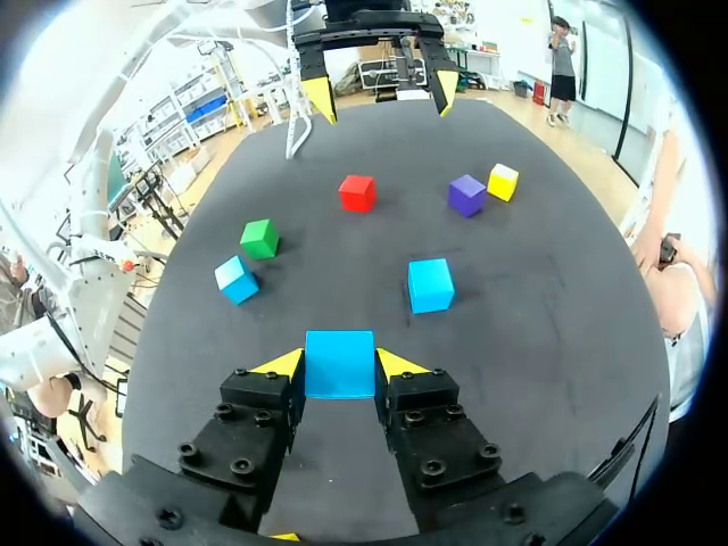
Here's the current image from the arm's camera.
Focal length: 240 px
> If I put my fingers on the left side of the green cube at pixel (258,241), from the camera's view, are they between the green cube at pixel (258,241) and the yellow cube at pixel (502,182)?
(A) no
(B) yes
(A)
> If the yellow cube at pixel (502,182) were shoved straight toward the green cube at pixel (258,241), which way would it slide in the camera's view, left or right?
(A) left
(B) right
(A)
